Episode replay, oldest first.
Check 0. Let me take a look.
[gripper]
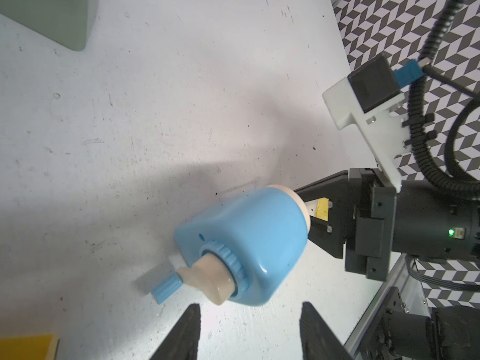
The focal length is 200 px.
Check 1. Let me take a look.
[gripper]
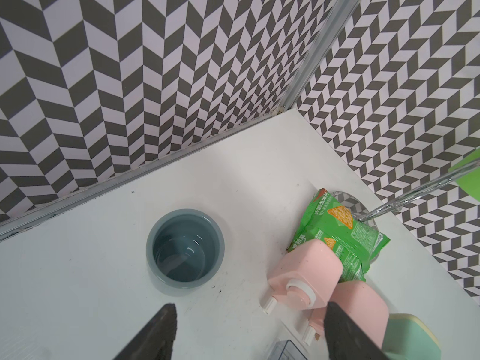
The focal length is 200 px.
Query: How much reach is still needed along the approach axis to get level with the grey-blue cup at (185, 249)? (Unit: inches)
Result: 5.7
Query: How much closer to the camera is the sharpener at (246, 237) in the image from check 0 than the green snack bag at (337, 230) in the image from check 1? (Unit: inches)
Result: 8.6
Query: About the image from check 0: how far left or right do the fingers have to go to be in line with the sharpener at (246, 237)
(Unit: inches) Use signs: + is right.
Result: 0.1
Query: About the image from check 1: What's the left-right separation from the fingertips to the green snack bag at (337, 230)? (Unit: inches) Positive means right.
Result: 6.0
